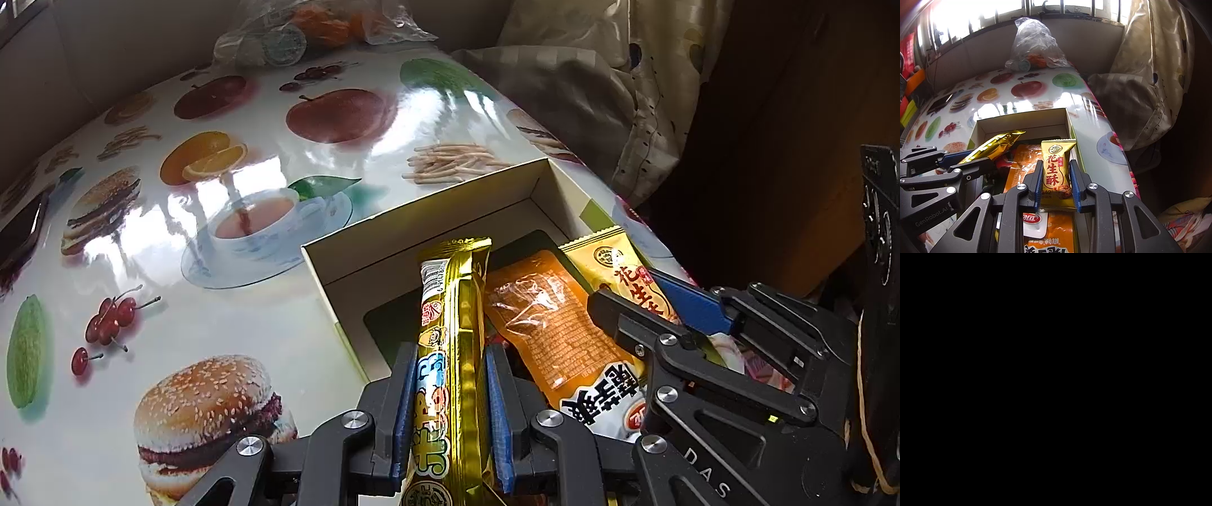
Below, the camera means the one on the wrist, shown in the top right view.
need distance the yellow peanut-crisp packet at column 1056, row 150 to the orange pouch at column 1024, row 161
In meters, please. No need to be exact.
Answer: 0.05
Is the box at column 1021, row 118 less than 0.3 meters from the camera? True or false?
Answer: True
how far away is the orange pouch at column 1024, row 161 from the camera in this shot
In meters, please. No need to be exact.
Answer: 0.15
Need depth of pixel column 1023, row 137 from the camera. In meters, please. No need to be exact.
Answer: 0.18
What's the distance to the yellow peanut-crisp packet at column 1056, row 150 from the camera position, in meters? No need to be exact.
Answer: 0.12
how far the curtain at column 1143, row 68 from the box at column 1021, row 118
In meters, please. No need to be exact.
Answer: 0.54
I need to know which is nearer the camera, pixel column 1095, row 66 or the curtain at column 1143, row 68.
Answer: curtain at column 1143, row 68
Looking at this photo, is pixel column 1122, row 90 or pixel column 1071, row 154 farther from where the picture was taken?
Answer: pixel column 1122, row 90
